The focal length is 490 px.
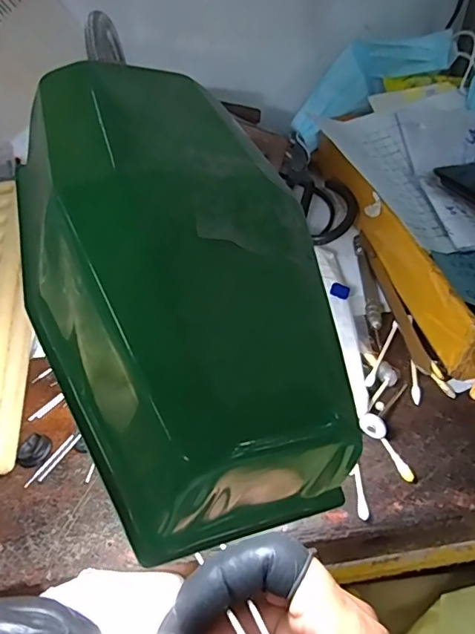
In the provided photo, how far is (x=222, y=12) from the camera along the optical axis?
442mm

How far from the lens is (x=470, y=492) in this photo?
9.98 inches

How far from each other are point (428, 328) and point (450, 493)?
10.7 cm

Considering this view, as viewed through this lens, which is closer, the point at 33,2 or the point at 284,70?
the point at 33,2

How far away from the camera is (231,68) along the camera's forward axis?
1.553ft

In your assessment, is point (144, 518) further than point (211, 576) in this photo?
No

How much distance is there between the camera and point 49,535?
9.71 inches

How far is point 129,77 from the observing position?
184 millimetres

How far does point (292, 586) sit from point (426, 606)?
0.295 m

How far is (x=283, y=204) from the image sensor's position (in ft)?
0.508

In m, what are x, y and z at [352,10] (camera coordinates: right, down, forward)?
(0.109, -0.289, 0.461)

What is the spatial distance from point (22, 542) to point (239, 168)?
0.213 metres

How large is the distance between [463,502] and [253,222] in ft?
0.648

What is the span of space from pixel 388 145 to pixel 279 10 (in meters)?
0.167

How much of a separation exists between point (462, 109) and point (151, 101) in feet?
1.166

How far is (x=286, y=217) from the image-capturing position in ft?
0.496

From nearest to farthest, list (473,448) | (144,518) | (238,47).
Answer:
(144,518) → (473,448) → (238,47)

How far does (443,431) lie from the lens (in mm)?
279

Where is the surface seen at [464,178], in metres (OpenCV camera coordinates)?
(0.197, -0.120, 0.423)

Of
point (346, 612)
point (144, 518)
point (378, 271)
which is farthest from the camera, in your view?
point (378, 271)

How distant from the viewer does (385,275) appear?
36.3cm

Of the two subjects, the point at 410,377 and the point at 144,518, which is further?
the point at 410,377

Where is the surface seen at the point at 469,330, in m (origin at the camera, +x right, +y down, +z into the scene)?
(0.128, 0.008, 0.269)
